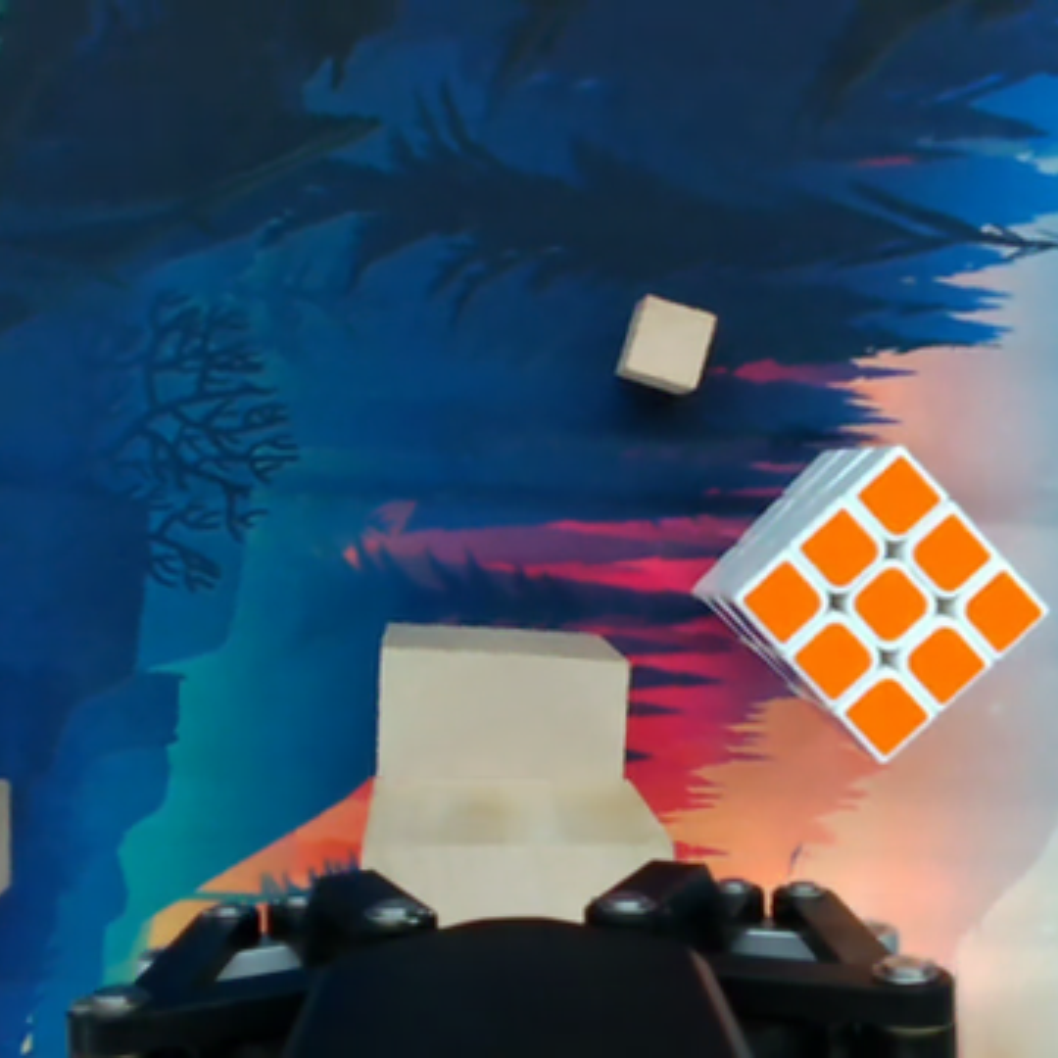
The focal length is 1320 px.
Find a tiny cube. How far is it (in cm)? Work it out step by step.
Position in the image: (668, 333)
Edges: (627, 334), (706, 358)
Size in the image = sqrt((706 - 627)^2 + (358 - 334)^2) = 83 px
Physical size: about 2.2 cm
Depth = focal length * physical size / size in the image = 1320 * 2.2 / 83 = 35.0 cm
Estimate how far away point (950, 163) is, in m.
0.371
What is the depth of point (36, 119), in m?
0.356
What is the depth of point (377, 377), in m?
0.364
